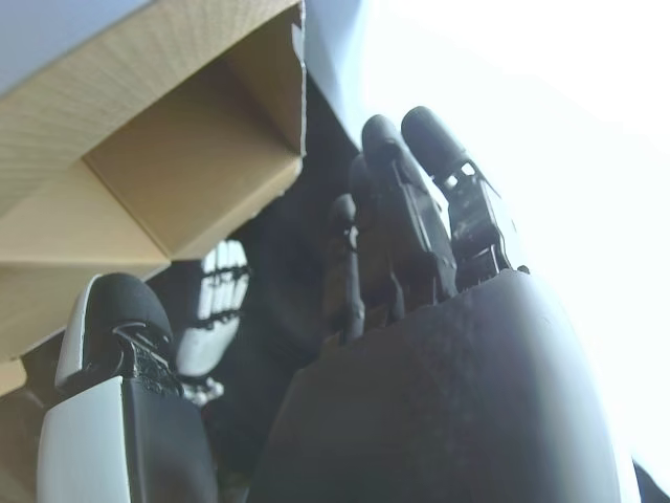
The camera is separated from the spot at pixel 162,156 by 0.271 m.
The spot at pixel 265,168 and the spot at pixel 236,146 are 0.029 m apart.
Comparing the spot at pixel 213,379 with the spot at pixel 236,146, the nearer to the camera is the spot at pixel 236,146.
